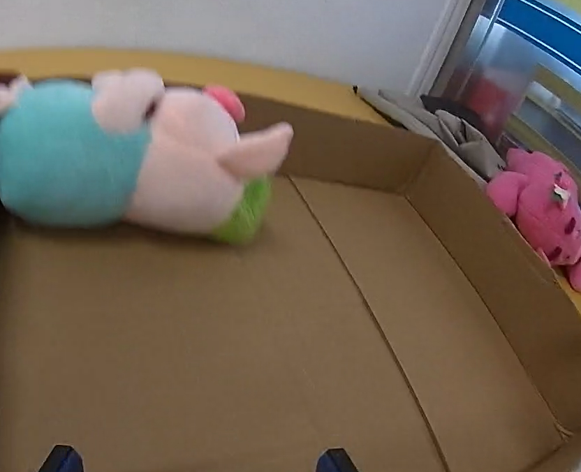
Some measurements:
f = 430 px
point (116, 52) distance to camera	25.4 in
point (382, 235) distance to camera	16.0 in
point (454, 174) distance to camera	17.4 in
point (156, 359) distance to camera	8.2 in
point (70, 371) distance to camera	7.2 in
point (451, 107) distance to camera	35.8 in
